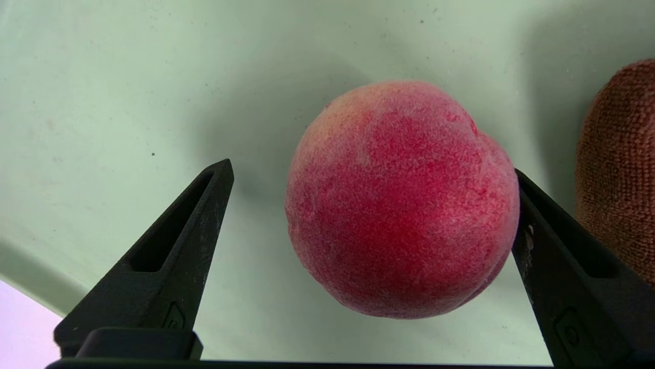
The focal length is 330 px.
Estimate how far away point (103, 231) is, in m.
0.154
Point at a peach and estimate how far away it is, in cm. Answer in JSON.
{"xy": [401, 204], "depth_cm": 7.3}
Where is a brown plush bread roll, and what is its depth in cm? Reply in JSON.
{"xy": [615, 165], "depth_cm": 9.4}
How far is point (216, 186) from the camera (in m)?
0.102
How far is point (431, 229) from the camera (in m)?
0.072
